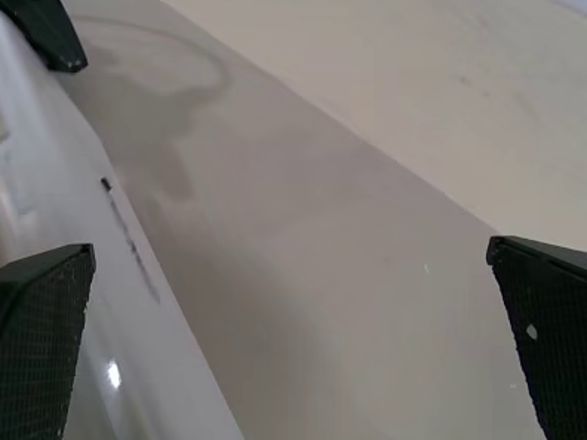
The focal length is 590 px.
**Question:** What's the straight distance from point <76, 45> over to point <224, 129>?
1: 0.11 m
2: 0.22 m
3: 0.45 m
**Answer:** 1: 0.11 m

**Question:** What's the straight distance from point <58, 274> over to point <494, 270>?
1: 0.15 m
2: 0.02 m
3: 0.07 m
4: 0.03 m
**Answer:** 3: 0.07 m

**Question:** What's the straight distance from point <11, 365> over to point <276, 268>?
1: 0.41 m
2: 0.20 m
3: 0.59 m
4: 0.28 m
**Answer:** 2: 0.20 m

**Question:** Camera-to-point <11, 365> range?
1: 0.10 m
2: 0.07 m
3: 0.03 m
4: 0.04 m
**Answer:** 2: 0.07 m

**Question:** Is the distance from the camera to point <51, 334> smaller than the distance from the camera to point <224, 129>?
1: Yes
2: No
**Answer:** 1: Yes

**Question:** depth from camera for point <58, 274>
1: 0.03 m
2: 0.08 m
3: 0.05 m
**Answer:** 2: 0.08 m

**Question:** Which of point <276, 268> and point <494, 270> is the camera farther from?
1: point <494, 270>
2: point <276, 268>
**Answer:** 2: point <276, 268>

